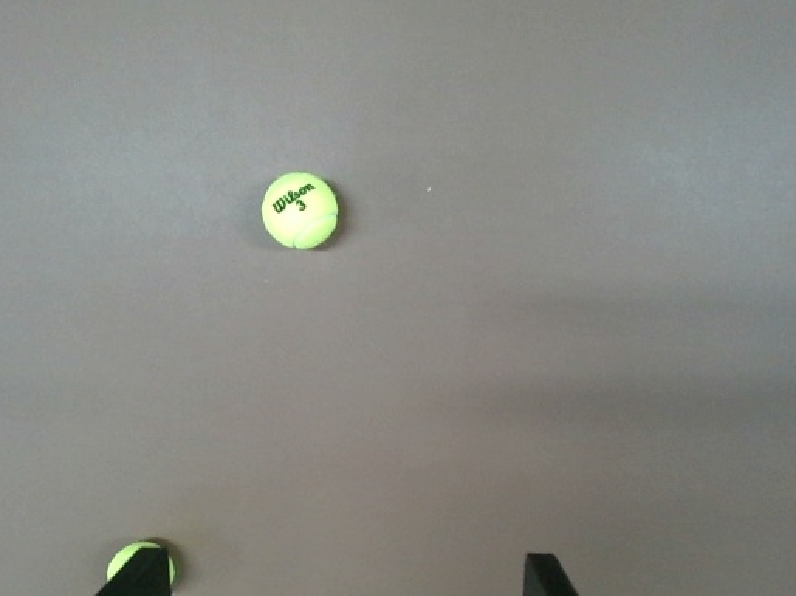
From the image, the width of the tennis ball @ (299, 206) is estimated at 0.068 meters.
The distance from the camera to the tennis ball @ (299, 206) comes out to 0.541 meters.
